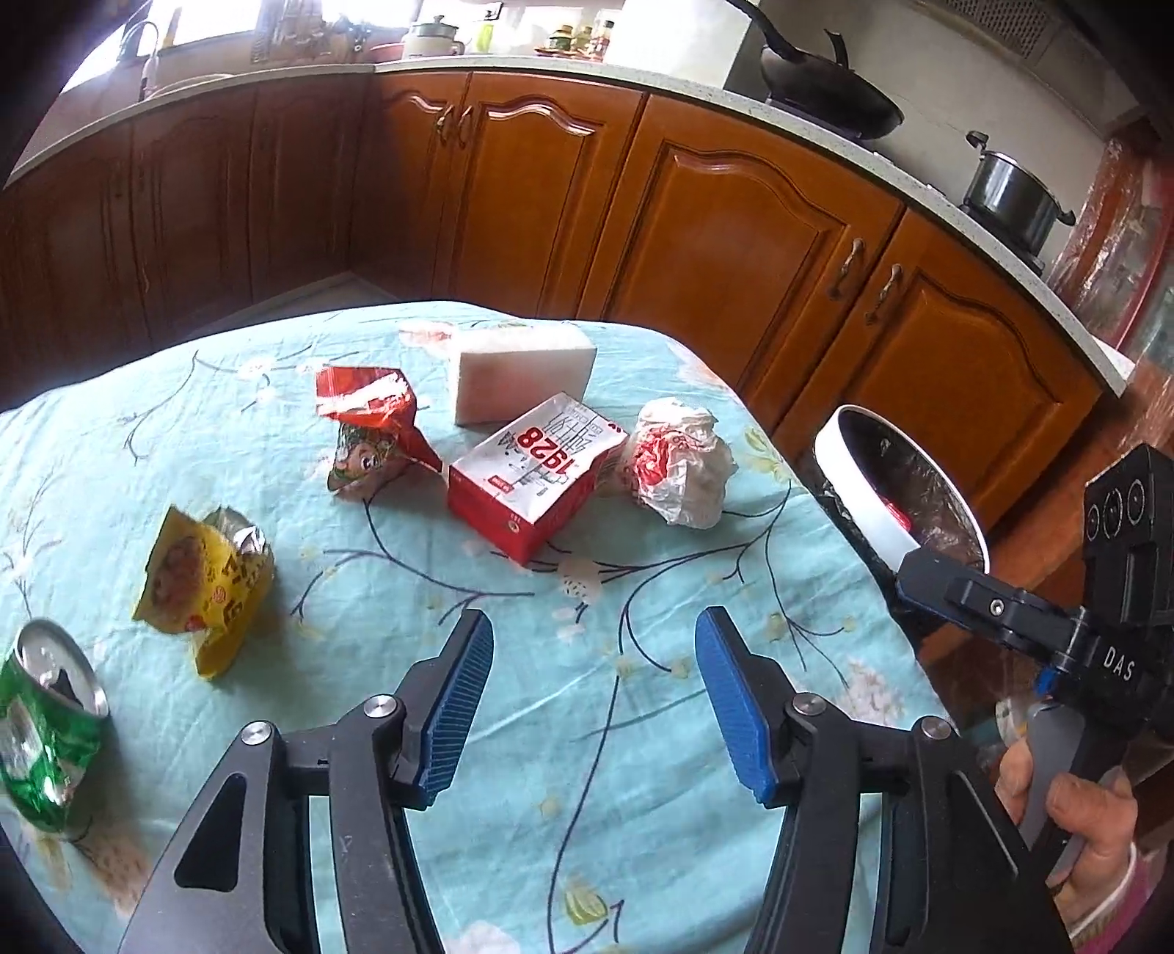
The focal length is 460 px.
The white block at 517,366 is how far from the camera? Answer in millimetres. The camera's distance to the white block at 517,366 comes out to 244 millimetres.
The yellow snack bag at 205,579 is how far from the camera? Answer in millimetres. The camera's distance to the yellow snack bag at 205,579 comes out to 125 millimetres.
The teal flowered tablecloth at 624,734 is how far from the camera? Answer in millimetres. The camera's distance to the teal flowered tablecloth at 624,734 comes out to 160 millimetres.
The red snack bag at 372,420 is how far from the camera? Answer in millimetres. The camera's distance to the red snack bag at 372,420 comes out to 184 millimetres.
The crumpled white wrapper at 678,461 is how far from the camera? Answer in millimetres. The camera's distance to the crumpled white wrapper at 678,461 comes out to 212 millimetres.
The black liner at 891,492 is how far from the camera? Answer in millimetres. The camera's distance to the black liner at 891,492 comes out to 363 millimetres.
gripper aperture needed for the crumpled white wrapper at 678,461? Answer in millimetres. Side to side, the width of the crumpled white wrapper at 678,461 is about 55 millimetres.
